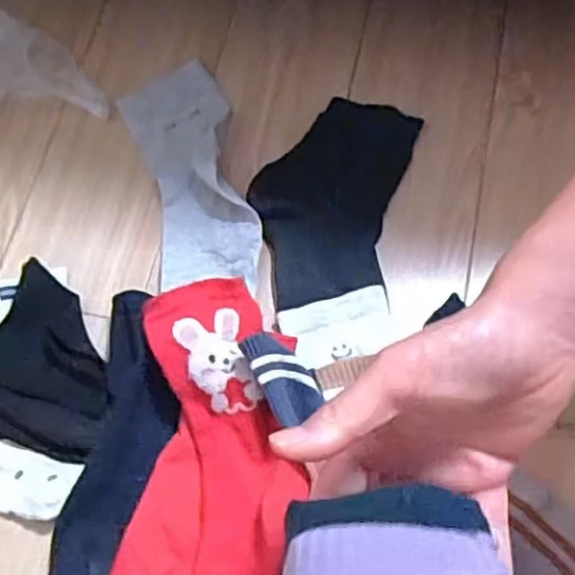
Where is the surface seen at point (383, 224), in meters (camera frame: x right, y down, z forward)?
(0.077, -0.050, 0.563)

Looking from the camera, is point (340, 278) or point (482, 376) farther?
point (340, 278)

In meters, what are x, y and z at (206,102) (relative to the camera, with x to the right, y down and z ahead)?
(-0.070, -0.159, 0.604)

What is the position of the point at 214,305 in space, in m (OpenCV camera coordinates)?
(-0.051, 0.013, 0.482)

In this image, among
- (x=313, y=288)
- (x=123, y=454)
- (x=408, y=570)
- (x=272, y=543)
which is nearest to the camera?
(x=408, y=570)

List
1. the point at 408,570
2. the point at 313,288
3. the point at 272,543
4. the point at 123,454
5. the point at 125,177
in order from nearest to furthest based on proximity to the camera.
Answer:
the point at 408,570
the point at 272,543
the point at 123,454
the point at 313,288
the point at 125,177

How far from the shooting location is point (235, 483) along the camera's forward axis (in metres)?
0.442

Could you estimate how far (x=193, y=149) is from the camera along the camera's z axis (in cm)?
57.1

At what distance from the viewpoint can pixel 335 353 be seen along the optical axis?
0.509m

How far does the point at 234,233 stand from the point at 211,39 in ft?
0.601

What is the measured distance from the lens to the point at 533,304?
0.957 ft

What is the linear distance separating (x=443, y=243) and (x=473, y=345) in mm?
286

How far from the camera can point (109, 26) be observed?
0.613m

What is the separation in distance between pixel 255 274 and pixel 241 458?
0.475 feet

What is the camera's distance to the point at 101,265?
55.6cm

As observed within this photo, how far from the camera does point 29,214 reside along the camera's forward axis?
57.6cm

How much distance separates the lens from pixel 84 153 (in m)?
0.591

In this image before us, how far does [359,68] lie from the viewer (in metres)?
0.623

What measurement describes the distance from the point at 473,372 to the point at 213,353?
0.706 ft

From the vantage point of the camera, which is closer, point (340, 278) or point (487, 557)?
point (487, 557)

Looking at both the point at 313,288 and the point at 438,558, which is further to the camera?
the point at 313,288

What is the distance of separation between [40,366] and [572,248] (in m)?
0.366

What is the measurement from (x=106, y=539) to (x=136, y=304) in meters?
0.165
